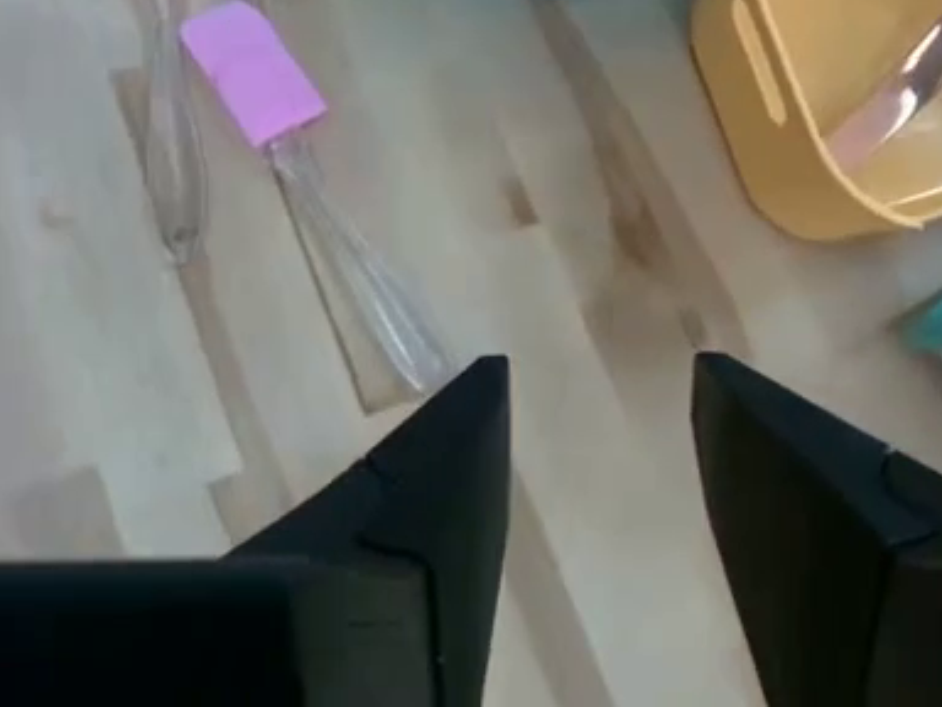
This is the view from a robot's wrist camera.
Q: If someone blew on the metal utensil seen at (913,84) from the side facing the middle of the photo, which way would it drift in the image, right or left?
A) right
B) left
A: A) right
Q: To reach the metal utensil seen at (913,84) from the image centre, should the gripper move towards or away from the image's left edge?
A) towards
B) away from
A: B) away from
